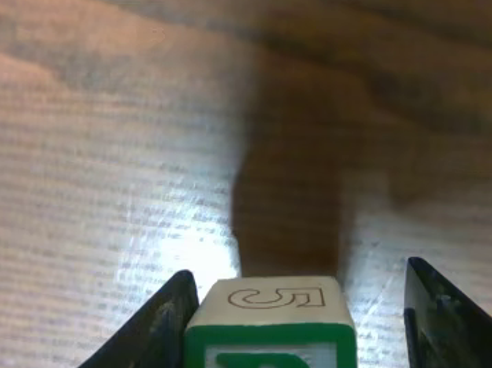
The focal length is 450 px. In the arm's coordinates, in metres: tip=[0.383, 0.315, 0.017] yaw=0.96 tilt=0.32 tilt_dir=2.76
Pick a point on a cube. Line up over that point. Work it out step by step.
Cube: pixel (271, 328)
Going straight down, the gripper lands at: (288, 305)
Error right in the picture ≈ -0.001 m
Error up in the picture ≈ 0.008 m, ignoring height (the point only appears below the landing spot because of the viewpoint)
Picture right, in the arm's axes = (cos(yaw), sin(yaw)) = (cos(0.96), sin(0.96)) = (0.574, 0.819)
Picture up, in the arm's axes = (-sin(yaw), cos(yaw)) = (-0.819, 0.574)
Move = error right × picture right + error up × picture up = -0.001 × (0.574, 0.819) + 0.008 × (-0.819, 0.574) = (-0.007, 0.004) m
Target = tip + move = (0.383, 0.315) + (-0.007, 0.004) = (0.376, 0.319) m
Length of the move = √((-0.007)² + 0.004²) = 0.008 m
Lined up before moving (within 0.02 m)? 0.008 < 0.02, so yes
